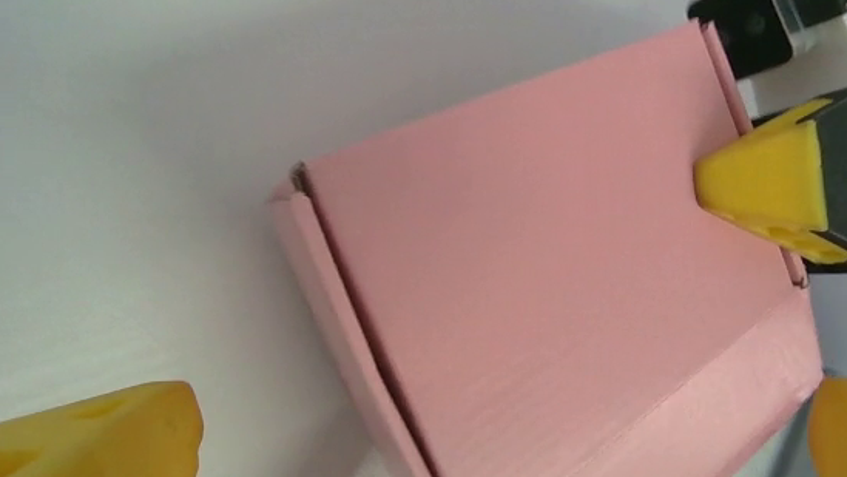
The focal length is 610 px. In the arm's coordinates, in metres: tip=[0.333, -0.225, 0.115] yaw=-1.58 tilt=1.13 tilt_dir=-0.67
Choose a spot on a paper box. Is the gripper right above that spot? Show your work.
Paper box: at (563, 314)
Where the gripper would land: (188, 407)
Offset right in the picture ≈ 0.059 m
Offset up in the picture ≈ 0.024 m
Picture right, in the arm's axes = (cos(yaw), sin(yaw)) = (cos(-1.58), sin(-1.58)) = (-0.009, -1.000)
Picture up, in the arm's axes = (-sin(yaw), cos(yaw)) = (1.000, -0.009)
Move = offset right × picture right + offset up × picture up = 0.059 × (-0.009, -1.000) + 0.024 × (1.000, -0.009) = (0.023, -0.059) m
New position = tip + move = (0.333, -0.225) + (0.023, -0.059) = (0.356, -0.284) m
Length of the move = √(0.023² + (-0.059)²) = 0.063 m
Lined up (within 0.02 m)? 0.063 ≥ 0.02, so no
